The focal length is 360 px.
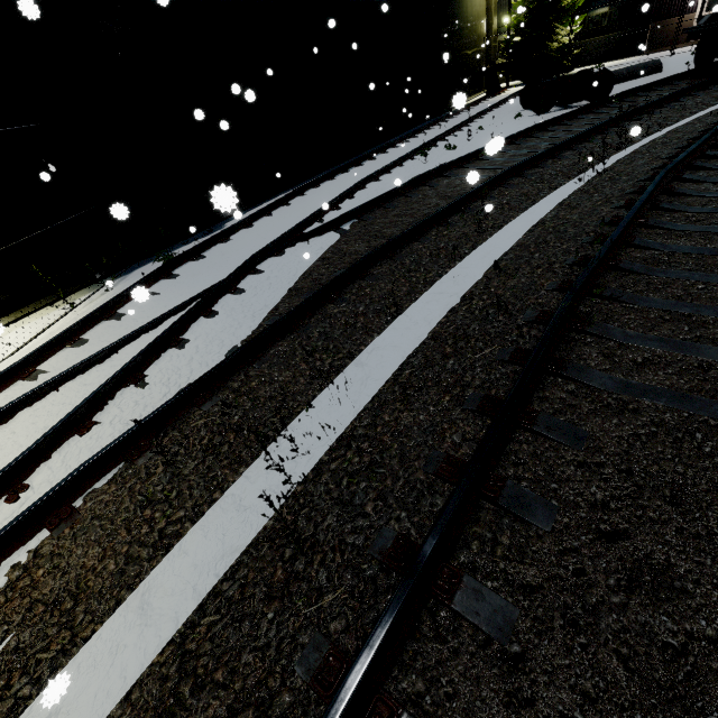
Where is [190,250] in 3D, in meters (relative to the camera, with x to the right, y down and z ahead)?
(-3.58, -2.29, 7.60)

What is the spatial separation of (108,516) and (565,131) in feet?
45.1

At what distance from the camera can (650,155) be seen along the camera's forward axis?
745 cm

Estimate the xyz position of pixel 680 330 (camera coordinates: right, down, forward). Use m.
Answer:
(2.96, -0.26, 3.30)

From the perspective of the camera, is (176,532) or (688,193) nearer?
(176,532)

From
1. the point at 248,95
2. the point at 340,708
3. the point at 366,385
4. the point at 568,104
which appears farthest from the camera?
the point at 568,104

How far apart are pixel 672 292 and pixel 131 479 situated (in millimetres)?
5624

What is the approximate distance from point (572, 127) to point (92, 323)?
1357 cm

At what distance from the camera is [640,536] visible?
2072mm

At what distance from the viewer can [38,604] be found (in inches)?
99.0

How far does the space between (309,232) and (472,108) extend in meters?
18.1

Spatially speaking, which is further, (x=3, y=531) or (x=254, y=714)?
(x=3, y=531)

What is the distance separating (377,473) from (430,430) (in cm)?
57

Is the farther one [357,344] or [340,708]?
[357,344]

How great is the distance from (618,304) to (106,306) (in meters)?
7.38

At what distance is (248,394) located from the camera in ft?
12.7

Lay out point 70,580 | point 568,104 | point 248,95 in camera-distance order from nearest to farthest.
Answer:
point 70,580 → point 248,95 → point 568,104

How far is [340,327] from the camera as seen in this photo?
461 cm

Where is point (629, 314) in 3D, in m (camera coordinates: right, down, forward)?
(2.73, -0.45, 3.62)

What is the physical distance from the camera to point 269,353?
14.2ft

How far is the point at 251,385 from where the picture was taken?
3.96 metres

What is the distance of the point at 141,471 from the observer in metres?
3.25

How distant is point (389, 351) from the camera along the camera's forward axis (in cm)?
414
